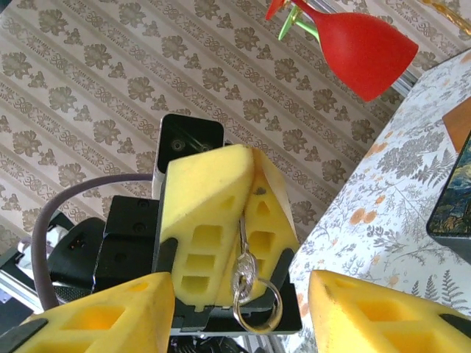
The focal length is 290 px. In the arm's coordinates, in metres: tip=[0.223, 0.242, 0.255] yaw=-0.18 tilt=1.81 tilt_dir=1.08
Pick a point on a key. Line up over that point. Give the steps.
Key: pixel (243, 239)
Going straight down, the gripper lands at: (241, 285)
Offset right in the image ≈ 0.012 m
Offset up in the image ≈ 0.004 m
Image right, in the arm's axes = (cos(yaw), sin(yaw)) = (cos(-0.18), sin(-0.18)) = (0.984, -0.179)
Image up, in the arm's axes = (-sin(yaw), cos(yaw)) = (0.179, 0.984)
Move = offset right × image right + offset up × image up = 0.012 × (0.984, -0.179) + 0.004 × (0.179, 0.984) = (0.013, 0.002) m
Goal = tip + move = (0.223, 0.242) + (0.013, 0.002) = (0.236, 0.244) m
Distance to move = √(0.013² + 0.002²) = 0.013 m
Already lined up (within 0.02 m)? 0.013 < 0.02, so yes
